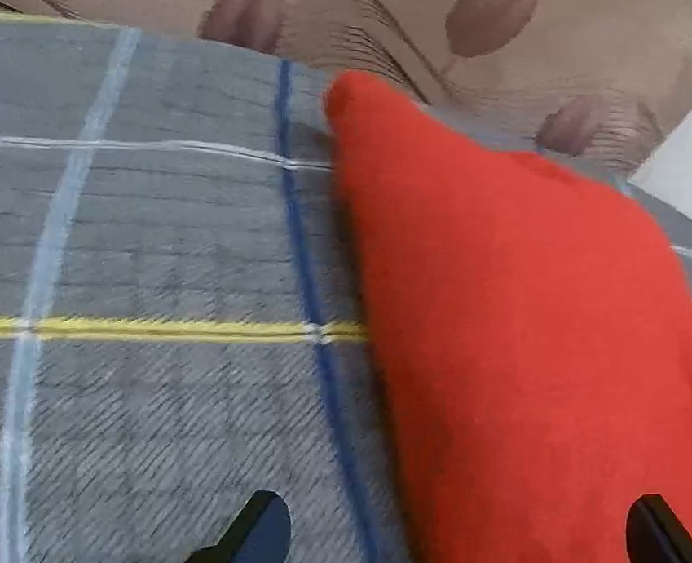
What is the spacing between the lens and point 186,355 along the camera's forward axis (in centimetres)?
16.0

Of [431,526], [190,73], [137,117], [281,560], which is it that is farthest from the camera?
[190,73]

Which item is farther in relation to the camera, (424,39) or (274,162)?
(424,39)

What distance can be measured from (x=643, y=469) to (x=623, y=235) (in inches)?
5.09

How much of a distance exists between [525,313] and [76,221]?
176 mm

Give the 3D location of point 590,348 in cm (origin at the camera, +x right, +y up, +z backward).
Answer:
(8.9, -2.3, -16.6)

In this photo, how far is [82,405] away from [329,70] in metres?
0.273

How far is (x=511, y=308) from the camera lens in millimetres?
161

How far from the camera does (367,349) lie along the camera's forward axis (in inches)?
7.42

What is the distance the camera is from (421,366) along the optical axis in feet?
0.505

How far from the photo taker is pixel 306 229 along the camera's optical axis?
22.4 cm

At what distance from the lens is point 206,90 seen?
0.266 m

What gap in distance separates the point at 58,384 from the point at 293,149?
0.172 metres

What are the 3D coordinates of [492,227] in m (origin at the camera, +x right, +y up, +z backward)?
(0.054, 0.021, -0.182)

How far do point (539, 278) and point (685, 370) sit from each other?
96mm

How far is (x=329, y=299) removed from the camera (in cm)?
20.0

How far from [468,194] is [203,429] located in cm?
12.9

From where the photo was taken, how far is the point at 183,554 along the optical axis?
0.115 metres

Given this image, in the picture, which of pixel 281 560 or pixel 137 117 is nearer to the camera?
pixel 281 560

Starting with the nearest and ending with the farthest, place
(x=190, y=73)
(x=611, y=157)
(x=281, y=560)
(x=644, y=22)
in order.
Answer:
(x=281, y=560) < (x=190, y=73) < (x=644, y=22) < (x=611, y=157)

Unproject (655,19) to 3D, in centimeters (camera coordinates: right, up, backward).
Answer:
(22.4, 21.9, -30.0)

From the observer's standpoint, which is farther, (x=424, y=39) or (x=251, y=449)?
(x=424, y=39)

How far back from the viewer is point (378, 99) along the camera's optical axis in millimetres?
230
